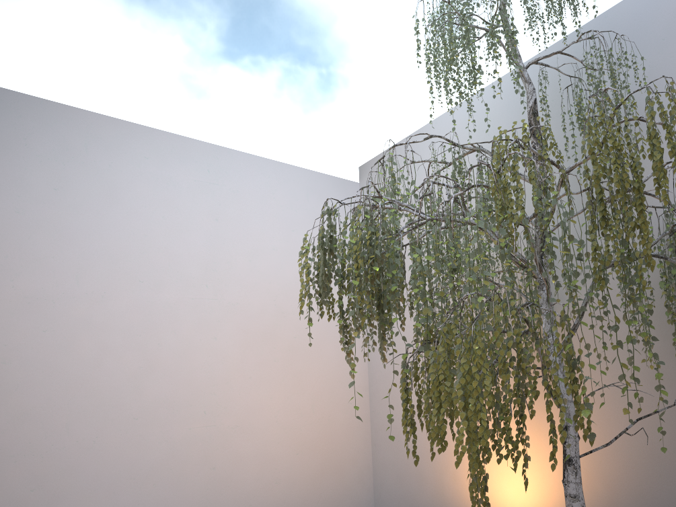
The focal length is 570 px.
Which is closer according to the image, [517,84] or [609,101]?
[609,101]

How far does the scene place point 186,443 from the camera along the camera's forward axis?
4.01 metres

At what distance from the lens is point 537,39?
3.10 metres

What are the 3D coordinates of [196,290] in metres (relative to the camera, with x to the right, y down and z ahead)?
(-0.94, 0.26, 4.34)

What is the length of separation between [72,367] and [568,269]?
10.2 feet

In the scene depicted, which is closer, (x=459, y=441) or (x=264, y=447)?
(x=459, y=441)

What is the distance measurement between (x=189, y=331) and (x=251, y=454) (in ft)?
3.15

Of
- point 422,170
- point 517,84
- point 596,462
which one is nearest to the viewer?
point 517,84

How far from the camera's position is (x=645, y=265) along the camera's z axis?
269 cm

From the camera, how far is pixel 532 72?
3784 mm

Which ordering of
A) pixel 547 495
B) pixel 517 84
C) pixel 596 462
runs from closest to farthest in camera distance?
1. pixel 517 84
2. pixel 596 462
3. pixel 547 495

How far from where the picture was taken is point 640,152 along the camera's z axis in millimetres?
1959

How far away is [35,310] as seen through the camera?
3823mm

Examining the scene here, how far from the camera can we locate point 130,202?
428 centimetres

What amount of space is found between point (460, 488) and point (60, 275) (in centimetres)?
286

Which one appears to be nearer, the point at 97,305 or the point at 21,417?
the point at 21,417

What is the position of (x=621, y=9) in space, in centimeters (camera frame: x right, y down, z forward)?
(165, -151, 324)

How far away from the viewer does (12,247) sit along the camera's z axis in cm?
386

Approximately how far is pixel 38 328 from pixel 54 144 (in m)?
1.15

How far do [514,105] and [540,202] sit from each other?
1999 millimetres

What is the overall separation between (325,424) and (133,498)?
1.34 meters

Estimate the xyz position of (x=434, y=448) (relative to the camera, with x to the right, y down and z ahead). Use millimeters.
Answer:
(705, 1432, 4061)

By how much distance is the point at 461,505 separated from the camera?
376cm
